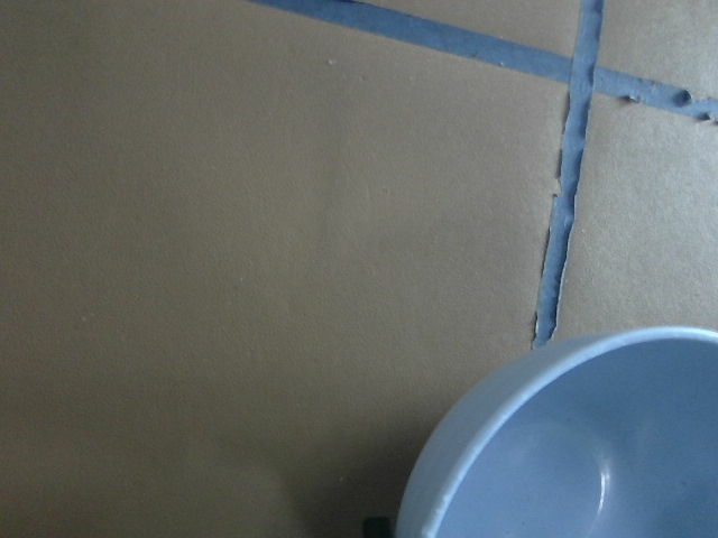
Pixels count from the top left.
Prompt: Please tell me the depth of point (572, 49) as seen from the camera. (Unit: cm) Answer in JSON.
Response: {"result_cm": 19.5}

Prompt: If I'm looking through this camera, how far away is point (74, 131) (cm)? Answer in JSON.
Response: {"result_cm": 15.8}

Prompt: How far does point (396, 124) lie from the point of view of this shot (cm)? Answer in JSON.
Response: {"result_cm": 18.1}

Prompt: I'd like the distance from the camera to point (613, 388). (Unit: cm) Answer in JSON.
Response: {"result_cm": 16.4}

Prompt: How far from the camera would you say point (662, 479) is (cm)? Answer in JSON.
Response: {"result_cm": 17.3}

Prompt: What's the length of the vector from point (74, 131) to point (126, 312) (cm)? Answer in JSON.
Response: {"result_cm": 5.7}

